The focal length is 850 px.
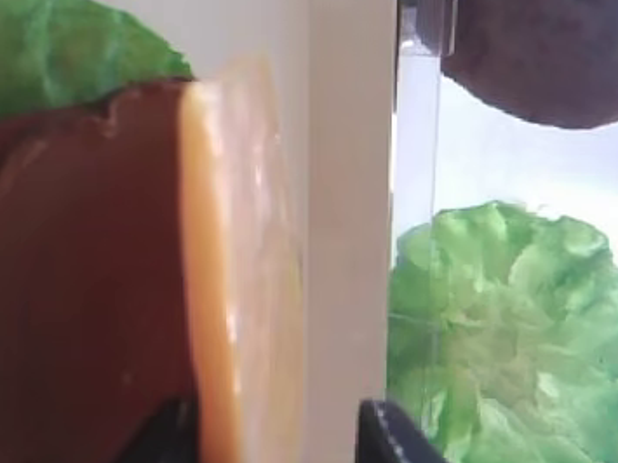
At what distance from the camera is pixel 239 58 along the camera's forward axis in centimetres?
22.0

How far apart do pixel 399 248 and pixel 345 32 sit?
90mm

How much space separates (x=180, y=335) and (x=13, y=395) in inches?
1.38

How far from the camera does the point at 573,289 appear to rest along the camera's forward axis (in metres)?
0.290

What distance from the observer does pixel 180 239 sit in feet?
0.492

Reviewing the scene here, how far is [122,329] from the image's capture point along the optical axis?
14.1 centimetres

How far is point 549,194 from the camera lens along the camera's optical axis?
46.8 cm

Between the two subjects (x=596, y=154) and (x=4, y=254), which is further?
(x=596, y=154)

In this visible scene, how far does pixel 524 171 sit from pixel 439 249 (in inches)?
5.68

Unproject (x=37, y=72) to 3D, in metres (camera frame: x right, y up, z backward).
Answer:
(-0.047, 0.028, -0.147)

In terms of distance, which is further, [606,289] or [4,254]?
[606,289]

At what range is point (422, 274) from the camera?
0.309 meters

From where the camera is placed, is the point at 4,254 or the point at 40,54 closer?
the point at 4,254

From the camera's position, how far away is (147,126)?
0.140 metres

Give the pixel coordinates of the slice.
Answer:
(230,382)

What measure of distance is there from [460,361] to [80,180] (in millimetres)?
213

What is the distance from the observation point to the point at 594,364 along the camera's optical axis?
0.965 ft

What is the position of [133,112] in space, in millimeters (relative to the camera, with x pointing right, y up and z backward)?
(-28, 19, -137)
